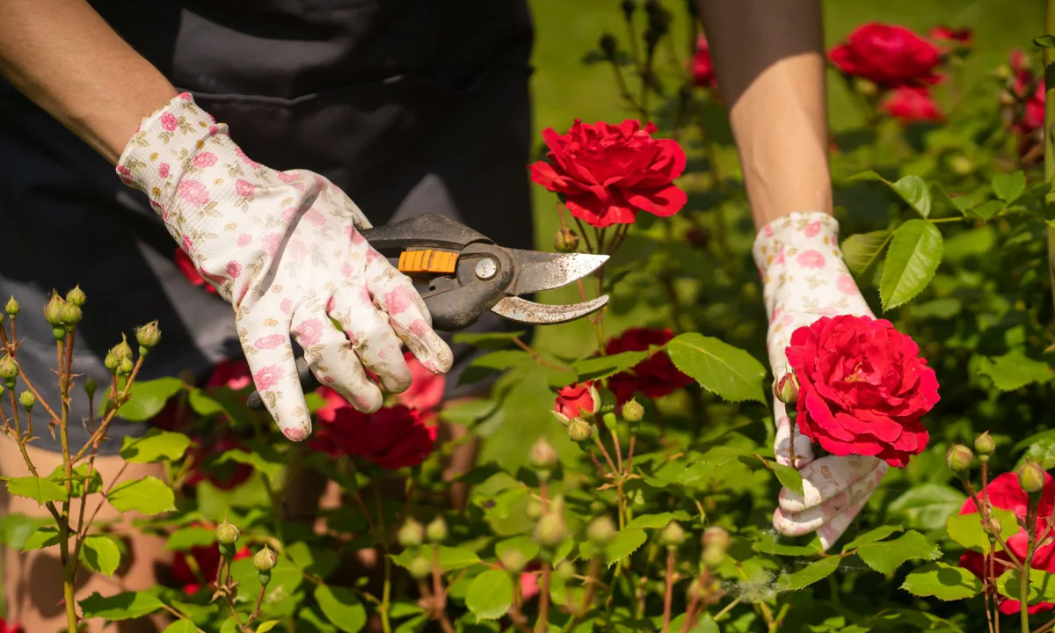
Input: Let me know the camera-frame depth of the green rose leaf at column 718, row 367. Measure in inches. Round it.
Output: ~31 inches
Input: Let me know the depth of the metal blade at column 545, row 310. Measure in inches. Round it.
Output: ~31 inches
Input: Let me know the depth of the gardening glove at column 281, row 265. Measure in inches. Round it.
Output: ~31 inches
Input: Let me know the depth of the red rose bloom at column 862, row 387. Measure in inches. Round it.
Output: ~28 inches
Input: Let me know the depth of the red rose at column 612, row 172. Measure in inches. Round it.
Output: ~31 inches
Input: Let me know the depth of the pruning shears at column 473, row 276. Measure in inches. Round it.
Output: ~32 inches
